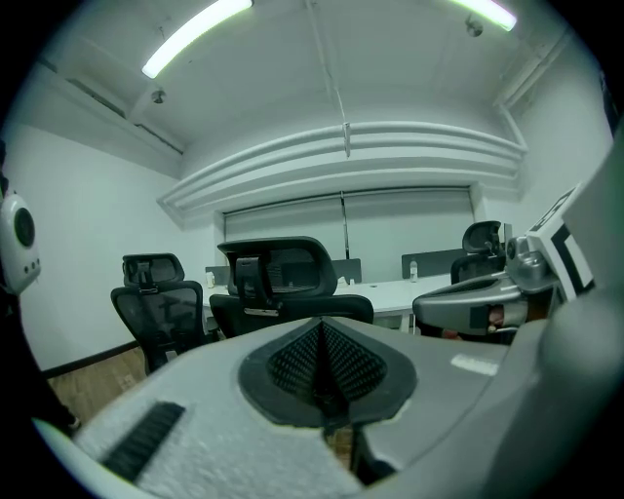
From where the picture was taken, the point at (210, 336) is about 2.8 feet away.
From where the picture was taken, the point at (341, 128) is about 3.0 feet away.
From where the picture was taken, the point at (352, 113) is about 4.4 feet away.
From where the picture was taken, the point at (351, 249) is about 5.3 feet away.
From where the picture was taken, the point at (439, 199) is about 4.6 feet away.
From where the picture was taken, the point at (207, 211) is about 5.9 feet away.
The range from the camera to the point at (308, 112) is 4.7 feet.
